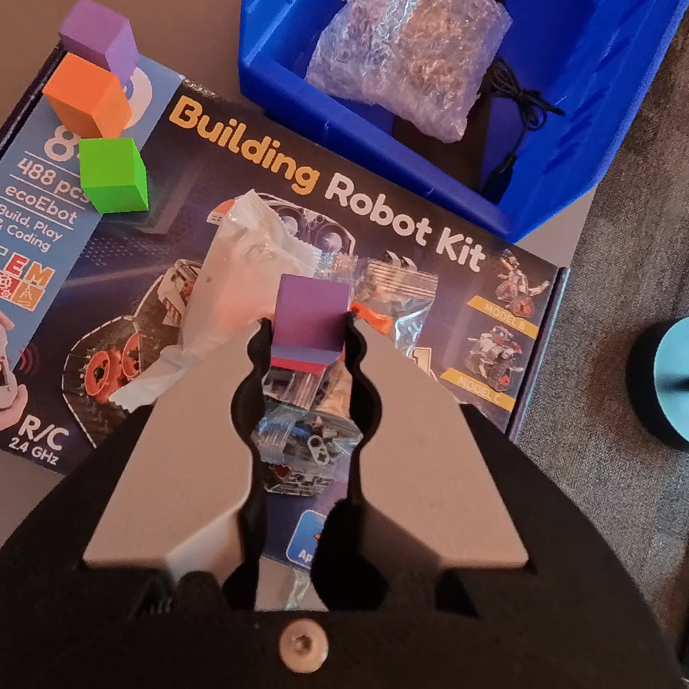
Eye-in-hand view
**Give me the range from the camera to pixel (x=238, y=354). Use a full sentence.**
Pixel (x=238, y=354) sits 4.2 inches from the camera.

**Which is the more distant of pixel (x=43, y=110) and pixel (x=236, y=499)? Use a full sentence.**
For pixel (x=43, y=110) versus pixel (x=236, y=499), the deeper object is pixel (x=43, y=110).

**Please report the distance between the lens and pixel (x=490, y=589). Use a full sentence.**
Judging by eye, pixel (x=490, y=589) is 2.4 inches from the camera.

**Which of pixel (x=358, y=538) and pixel (x=108, y=425) is the camera farther from? Use a full sentence.**
Seen from the camera, of pixel (x=358, y=538) and pixel (x=108, y=425) the further one is pixel (x=108, y=425).

**Estimate depth: pixel (x=33, y=527). Use a full sentence.**
Pixel (x=33, y=527) appears at a camera distance of 2.4 inches.

